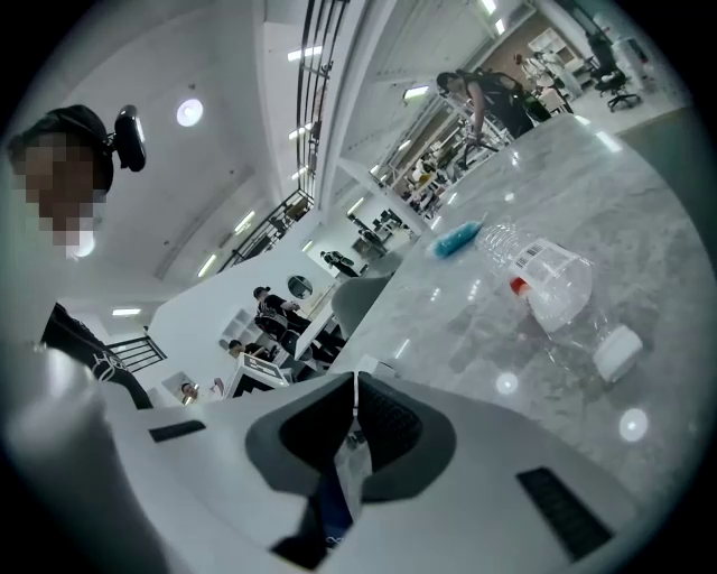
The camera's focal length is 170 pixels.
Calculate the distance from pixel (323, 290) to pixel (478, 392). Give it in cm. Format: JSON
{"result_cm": 348.5}
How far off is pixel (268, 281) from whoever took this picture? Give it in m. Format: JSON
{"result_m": 3.216}
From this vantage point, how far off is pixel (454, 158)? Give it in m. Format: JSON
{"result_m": 1.730}
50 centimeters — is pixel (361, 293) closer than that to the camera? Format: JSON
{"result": false}
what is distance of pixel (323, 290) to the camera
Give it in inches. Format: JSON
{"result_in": 138.3}
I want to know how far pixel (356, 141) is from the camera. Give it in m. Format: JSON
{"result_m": 3.028}
